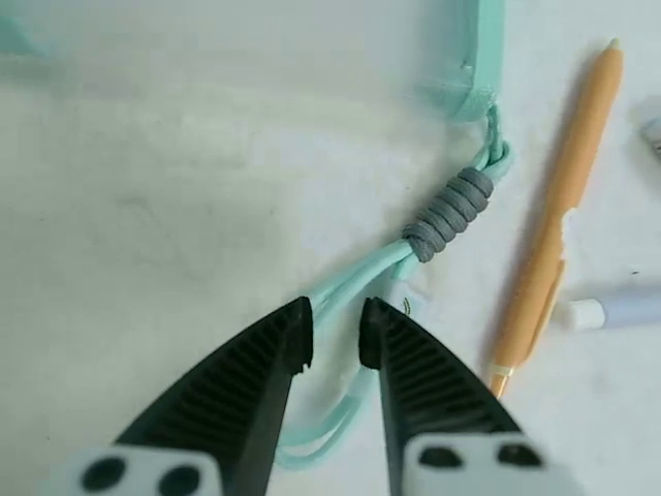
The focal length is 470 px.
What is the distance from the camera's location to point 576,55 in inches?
7.38

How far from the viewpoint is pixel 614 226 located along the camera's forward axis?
188mm

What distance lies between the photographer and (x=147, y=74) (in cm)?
17.8

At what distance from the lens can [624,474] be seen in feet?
0.612

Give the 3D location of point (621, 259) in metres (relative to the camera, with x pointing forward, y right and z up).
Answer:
(0.187, 0.118, -0.008)

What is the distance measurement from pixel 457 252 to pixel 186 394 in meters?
0.123

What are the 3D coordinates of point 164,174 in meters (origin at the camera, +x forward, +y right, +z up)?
(0.178, -0.061, 0.025)

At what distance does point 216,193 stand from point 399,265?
0.244 ft

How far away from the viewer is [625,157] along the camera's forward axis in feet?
0.618

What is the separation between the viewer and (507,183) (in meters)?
0.186

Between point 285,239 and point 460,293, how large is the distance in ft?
0.235

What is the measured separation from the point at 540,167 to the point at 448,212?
0.048 metres

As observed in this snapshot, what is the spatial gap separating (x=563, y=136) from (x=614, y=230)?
4.3 cm

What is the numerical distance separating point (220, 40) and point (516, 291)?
0.494 ft

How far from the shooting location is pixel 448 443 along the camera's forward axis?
8.0 cm

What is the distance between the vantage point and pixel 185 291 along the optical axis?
178 millimetres

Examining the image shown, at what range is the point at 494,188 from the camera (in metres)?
0.186

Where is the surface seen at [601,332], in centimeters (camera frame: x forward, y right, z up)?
(18.6, 10.9, -3.6)
